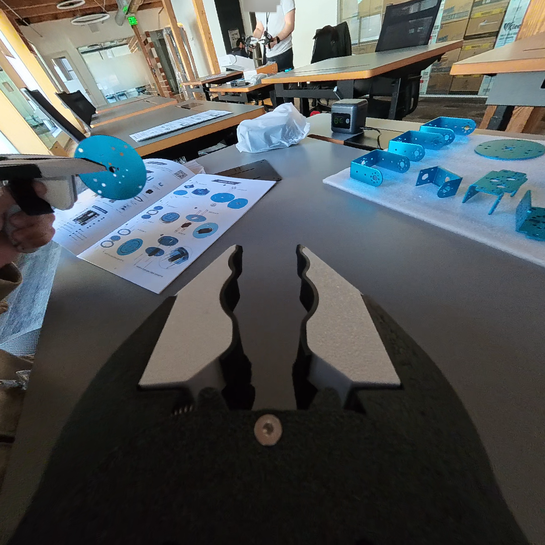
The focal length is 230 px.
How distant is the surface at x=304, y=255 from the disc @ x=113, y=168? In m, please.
approx. 0.326 m
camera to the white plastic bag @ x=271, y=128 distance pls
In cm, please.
approx. 53.0 cm
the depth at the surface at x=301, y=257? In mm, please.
approx. 125 mm
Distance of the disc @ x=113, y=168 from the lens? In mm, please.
approx. 309 mm
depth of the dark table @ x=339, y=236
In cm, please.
approx. 28.2 cm
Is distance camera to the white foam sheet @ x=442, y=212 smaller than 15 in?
yep
